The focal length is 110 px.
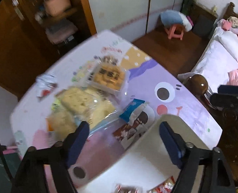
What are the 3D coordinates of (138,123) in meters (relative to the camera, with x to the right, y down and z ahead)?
(0.052, 0.074, 0.285)

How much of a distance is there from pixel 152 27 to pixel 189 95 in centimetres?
145.4

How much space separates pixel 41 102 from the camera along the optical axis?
0.332 meters

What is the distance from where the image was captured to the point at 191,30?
134.6cm

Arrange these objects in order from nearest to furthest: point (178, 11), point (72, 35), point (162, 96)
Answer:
point (162, 96) → point (72, 35) → point (178, 11)

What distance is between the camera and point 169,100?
300 millimetres

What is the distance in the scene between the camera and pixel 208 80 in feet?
1.489

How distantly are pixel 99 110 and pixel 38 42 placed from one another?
1.335m

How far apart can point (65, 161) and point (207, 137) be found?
0.383m

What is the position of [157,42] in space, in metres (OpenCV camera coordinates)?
(0.532, -0.754, 1.275)

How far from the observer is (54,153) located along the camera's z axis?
0.205 feet

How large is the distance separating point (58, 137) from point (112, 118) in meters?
0.176

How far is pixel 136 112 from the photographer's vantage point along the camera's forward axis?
26.4 centimetres

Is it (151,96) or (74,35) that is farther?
(74,35)

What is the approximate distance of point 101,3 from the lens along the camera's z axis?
58.6cm

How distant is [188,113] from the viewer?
0.913ft

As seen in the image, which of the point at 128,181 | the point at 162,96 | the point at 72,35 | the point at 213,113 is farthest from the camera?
the point at 72,35

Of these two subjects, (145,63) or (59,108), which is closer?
(59,108)

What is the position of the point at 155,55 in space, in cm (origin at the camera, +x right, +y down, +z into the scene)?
(44.9, -50.0, 118.8)

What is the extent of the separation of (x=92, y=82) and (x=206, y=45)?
80.83 inches

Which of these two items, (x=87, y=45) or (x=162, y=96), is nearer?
(x=162, y=96)

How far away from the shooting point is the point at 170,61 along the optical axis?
1148mm

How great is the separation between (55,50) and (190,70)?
1.767m
